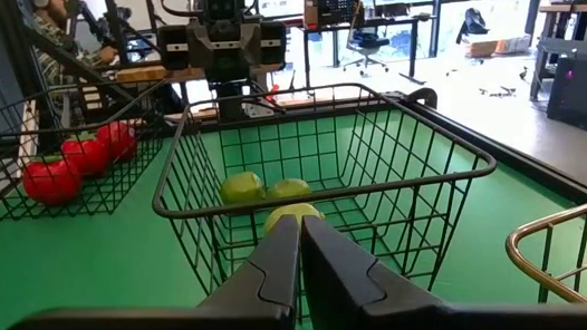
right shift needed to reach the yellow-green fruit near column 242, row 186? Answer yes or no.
No

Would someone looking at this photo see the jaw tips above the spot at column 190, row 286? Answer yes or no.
Yes

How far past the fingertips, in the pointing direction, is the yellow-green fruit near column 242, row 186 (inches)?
11.7 in

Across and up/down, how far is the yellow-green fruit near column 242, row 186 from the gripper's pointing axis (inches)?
1.9 in left and 4.1 in down

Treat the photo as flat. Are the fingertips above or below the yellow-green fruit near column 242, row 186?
Below

